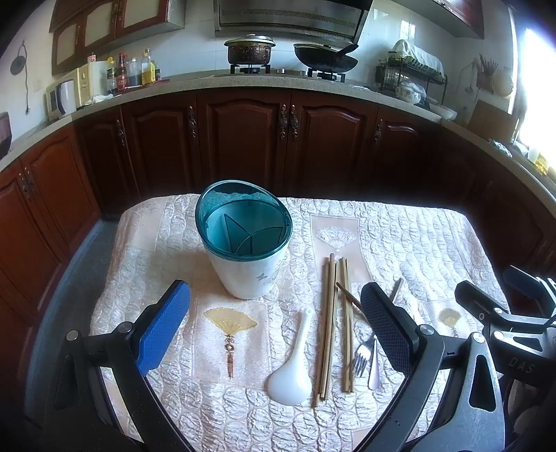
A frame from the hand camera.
Guess how far the spot at pixel (113, 314) is from the lens. In cm, please. No need to be exact. Answer in JSON.
Answer:
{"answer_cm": 25}
Give a pixel on a pot, and its distance along the optical axis in cm. Answer in JSON.
Answer:
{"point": [248, 50], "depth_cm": 72}
At what distance from the camera does the white ceramic spoon appear (cm)? No need to be exact. Answer in JSON.
Answer:
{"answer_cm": 23}
Would you say the spot at pixel (400, 103) is behind the spot at pixel (455, 282), depth-wise, from the camera's view? Answer in JSON.
Answer:
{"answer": true}
At which pixel can you see a wok, and how far away, in cm? Answer in JSON.
Answer:
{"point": [325, 58], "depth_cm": 75}
